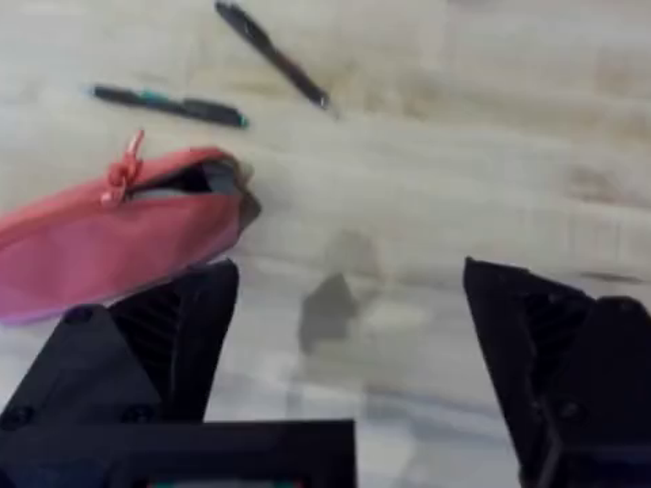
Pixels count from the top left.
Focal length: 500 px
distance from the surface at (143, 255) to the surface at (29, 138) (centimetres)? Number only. 17.6
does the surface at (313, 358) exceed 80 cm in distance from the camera Nope
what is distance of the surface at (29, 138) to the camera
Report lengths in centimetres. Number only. 43.0
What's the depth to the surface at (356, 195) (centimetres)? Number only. 39.9
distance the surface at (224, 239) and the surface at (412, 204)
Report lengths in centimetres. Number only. 14.9
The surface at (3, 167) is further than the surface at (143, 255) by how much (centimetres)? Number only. 7.8
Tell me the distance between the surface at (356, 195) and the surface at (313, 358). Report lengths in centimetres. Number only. 13.3
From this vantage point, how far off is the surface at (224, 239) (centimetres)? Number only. 37.7
